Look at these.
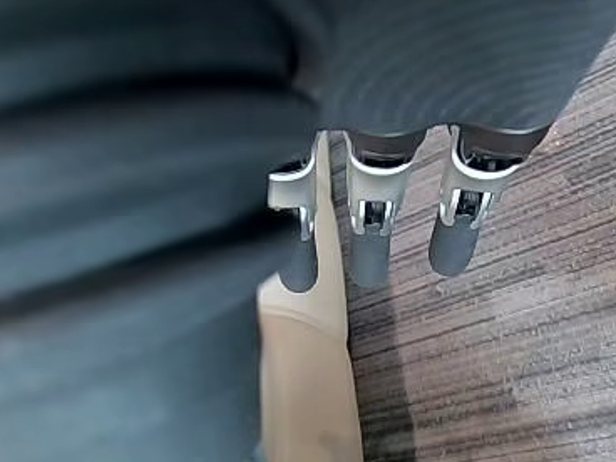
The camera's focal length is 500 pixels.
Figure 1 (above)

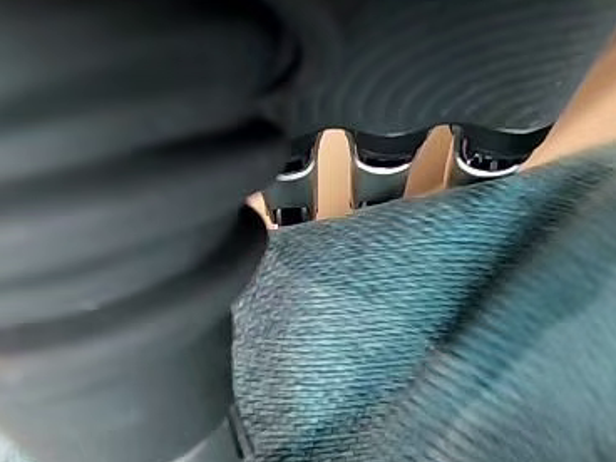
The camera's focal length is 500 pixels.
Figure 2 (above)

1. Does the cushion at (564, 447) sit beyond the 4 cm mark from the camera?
yes
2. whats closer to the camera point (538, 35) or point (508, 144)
point (538, 35)
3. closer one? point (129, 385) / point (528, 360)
point (129, 385)
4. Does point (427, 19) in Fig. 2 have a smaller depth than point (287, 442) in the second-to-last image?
yes
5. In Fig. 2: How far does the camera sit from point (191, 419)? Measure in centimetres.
6.7
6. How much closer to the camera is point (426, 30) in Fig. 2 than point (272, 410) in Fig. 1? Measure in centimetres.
32.9
